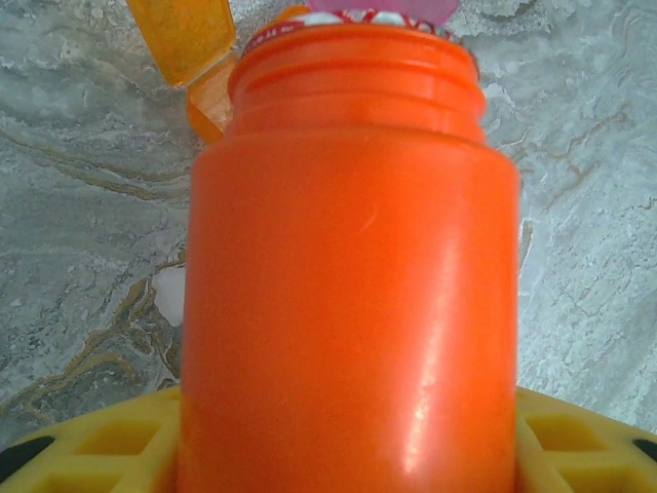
Operator: Distance, the surface at 460,126 to the orange round bottle located at 354,288?
Robot: Approx. 3.1cm
Operator: The surface at 617,290 — depth?
Robot: Approx. 19.9cm
Operator: What's the distance to the orange round bottle located at 354,288 from the camera position?
Robot: Approx. 5.2cm
Operator: What's the camera's distance to the surface at 50,407?
Robot: Approx. 12.2cm
Operator: What is the depth value of the surface at 116,97?
Robot: Approx. 13.9cm
Operator: Does the camera see the surface at 132,304 at a greater distance than the surface at 320,249?
Robot: Yes
